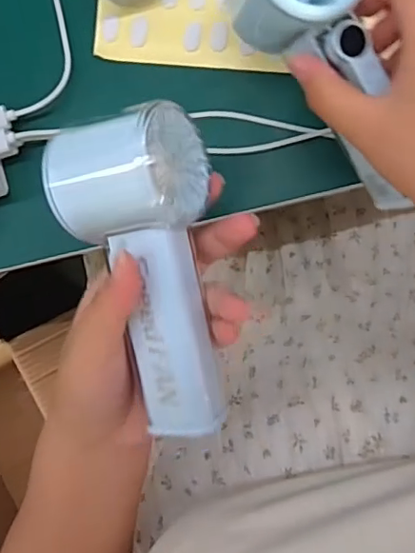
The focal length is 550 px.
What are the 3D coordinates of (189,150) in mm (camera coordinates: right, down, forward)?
(-8, -59, 255)

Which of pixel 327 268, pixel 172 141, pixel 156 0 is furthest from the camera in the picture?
pixel 327 268

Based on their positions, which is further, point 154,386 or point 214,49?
point 214,49

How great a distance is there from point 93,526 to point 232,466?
10.7cm

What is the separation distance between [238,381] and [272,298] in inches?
3.29

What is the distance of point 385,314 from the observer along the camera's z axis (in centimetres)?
43.9

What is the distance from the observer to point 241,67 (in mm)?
334

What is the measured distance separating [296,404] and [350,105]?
22.6 cm

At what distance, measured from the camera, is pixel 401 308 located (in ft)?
1.439

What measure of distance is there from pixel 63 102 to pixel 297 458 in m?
0.277

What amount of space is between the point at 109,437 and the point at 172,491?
0.150 meters

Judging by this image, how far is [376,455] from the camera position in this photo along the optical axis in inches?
14.31

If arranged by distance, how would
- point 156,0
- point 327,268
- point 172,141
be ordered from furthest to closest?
point 327,268 > point 156,0 > point 172,141

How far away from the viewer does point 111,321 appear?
0.811 feet

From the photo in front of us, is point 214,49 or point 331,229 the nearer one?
point 214,49

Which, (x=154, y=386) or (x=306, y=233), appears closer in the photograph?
(x=154, y=386)

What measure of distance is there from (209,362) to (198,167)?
9.4cm

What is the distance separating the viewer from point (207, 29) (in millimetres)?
330

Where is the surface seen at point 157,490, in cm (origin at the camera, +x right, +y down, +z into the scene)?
(-3.7, 16.1, 42.3)

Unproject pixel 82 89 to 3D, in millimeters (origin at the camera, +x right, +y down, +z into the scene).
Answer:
(-79, -117, 344)

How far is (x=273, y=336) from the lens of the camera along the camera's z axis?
45.2cm

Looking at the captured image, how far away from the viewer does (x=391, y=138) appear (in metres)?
0.236

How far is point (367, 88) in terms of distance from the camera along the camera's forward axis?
0.259 metres
